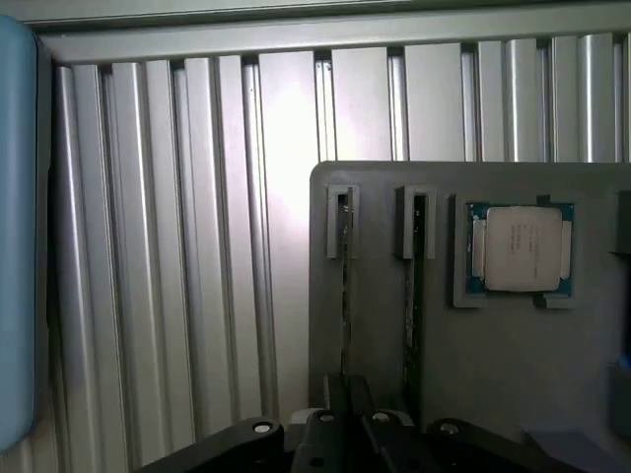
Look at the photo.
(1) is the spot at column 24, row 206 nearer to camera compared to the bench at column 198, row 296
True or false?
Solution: True
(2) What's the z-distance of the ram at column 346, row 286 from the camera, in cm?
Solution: Approx. 20.3cm
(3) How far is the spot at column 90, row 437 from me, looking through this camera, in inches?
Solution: Approx. 8.7in
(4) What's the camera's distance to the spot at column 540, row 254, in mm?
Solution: Approx. 191mm
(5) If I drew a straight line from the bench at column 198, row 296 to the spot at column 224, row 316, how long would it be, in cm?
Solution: Approx. 1.9cm
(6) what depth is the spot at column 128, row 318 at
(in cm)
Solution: Approx. 21.9cm
